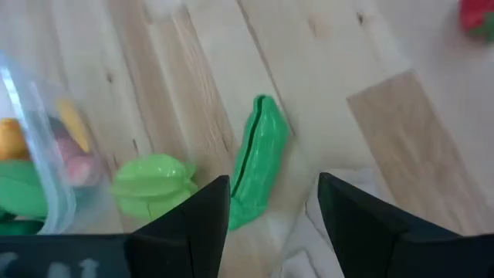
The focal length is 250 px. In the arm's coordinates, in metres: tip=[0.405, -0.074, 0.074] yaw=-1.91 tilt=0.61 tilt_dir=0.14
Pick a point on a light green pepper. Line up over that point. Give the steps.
Light green pepper: pixel (150, 185)
Going straight down, the gripper lands at: (297, 186)
Offset right in the picture ~ -0.097 m
Offset up in the picture ~ 0.001 m
Picture right, in the arm's axes = (cos(yaw), sin(yaw)) = (cos(-1.91), sin(-1.91)) = (-0.333, -0.943)
Picture up, in the arm's axes = (-sin(yaw), cos(yaw)) = (0.943, -0.333)
Move = offset right * picture right + offset up * picture up = -0.097 * (-0.333, -0.943) + 0.001 * (0.943, -0.333) = (0.033, 0.091) m
Goal = tip + move = (0.405, -0.074) + (0.033, 0.091) = (0.438, 0.017) m
Length of the move = sqrt(0.033**2 + 0.091**2) = 0.097 m
Lined up before moving (within 0.02 m)? 0.097 >= 0.02, so no
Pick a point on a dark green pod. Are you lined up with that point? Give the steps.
Dark green pod: pixel (258, 161)
Going straight down, the gripper lands at: (297, 186)
Offset right in the picture ~ -0.021 m
Offset up in the picture ~ 0.016 m
Picture right, in the arm's axes = (cos(yaw), sin(yaw)) = (cos(-1.91), sin(-1.91)) = (-0.333, -0.943)
Picture up, in the arm's axes = (-sin(yaw), cos(yaw)) = (0.943, -0.333)
Move = offset right * picture right + offset up * picture up = -0.021 * (-0.333, -0.943) + 0.016 * (0.943, -0.333) = (0.022, 0.014) m
Goal = tip + move = (0.405, -0.074) + (0.022, 0.014) = (0.427, -0.060) m
Length of the move = sqrt(0.022**2 + 0.014**2) = 0.026 m
Lined up (within 0.02 m)? 0.026 >= 0.02, so no
